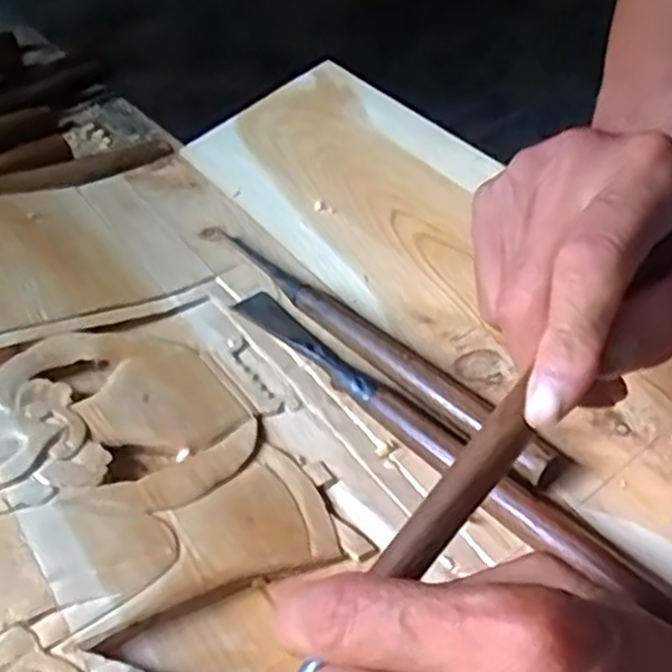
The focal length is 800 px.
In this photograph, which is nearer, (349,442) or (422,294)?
(349,442)

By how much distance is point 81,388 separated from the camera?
357 mm

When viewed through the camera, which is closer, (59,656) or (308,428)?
(59,656)

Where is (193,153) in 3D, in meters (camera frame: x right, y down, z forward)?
(-0.092, -0.119, 0.532)

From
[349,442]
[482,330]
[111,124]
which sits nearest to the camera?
[349,442]

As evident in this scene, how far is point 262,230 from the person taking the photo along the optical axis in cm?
46.4

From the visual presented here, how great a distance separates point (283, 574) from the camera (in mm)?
286

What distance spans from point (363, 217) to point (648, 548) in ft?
0.799

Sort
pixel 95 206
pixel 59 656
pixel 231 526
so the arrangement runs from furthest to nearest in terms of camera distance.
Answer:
1. pixel 95 206
2. pixel 231 526
3. pixel 59 656

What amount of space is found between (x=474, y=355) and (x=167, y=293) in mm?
163

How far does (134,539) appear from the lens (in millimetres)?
284

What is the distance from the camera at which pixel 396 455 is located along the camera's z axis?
0.333 metres

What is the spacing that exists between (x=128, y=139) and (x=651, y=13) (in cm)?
40.1

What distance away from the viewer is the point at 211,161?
1.719ft

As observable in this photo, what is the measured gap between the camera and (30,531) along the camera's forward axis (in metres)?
0.282

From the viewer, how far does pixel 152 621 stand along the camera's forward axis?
0.261 metres

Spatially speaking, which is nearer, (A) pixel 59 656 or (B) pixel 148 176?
(A) pixel 59 656

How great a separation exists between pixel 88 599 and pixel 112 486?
0.051 m

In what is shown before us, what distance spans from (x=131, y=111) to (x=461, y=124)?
1.141 m

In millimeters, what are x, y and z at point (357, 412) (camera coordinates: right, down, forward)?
(10, 34, 353)

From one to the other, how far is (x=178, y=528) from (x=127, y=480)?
3.2cm

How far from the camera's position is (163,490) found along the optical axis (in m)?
0.305

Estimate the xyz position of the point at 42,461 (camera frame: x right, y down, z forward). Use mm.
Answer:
(-111, 48, 310)
